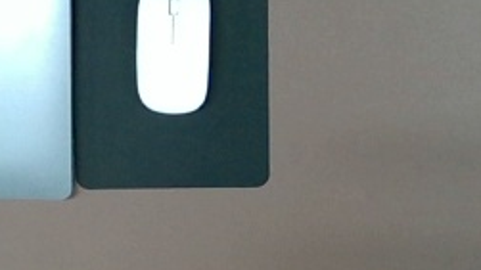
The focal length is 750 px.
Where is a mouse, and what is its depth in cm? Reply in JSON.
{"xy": [175, 0], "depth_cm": 58.8}
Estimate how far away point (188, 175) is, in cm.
63.0
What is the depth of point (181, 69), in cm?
60.2
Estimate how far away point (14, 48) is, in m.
0.608
